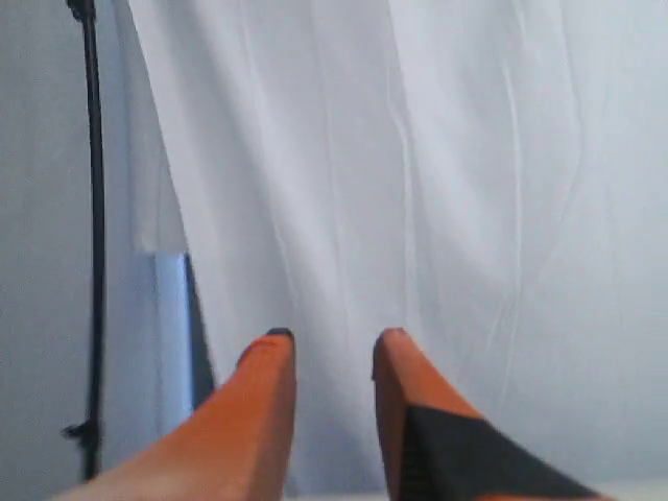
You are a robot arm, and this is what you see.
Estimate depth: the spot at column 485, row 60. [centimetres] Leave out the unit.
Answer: 78.8
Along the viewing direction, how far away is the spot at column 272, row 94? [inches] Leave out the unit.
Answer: 33.1
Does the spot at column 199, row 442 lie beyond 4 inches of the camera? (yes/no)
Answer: no
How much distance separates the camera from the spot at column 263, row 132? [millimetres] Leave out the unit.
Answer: 827
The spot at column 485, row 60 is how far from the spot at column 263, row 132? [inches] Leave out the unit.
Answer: 14.3
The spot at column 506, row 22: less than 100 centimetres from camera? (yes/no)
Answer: yes
